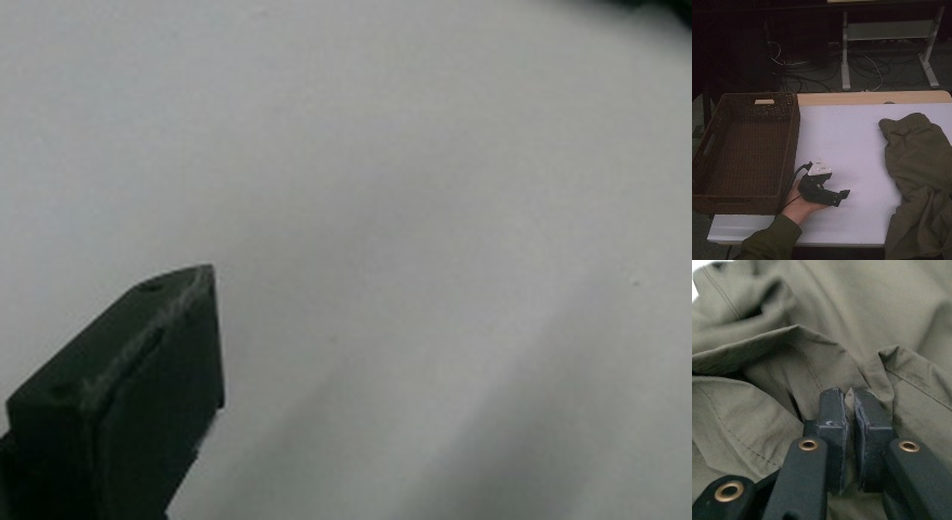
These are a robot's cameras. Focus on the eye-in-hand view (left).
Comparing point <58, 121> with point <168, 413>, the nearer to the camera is point <168, 413>.
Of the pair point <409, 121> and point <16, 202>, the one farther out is point <409, 121>.
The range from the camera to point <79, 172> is 0.154 m.
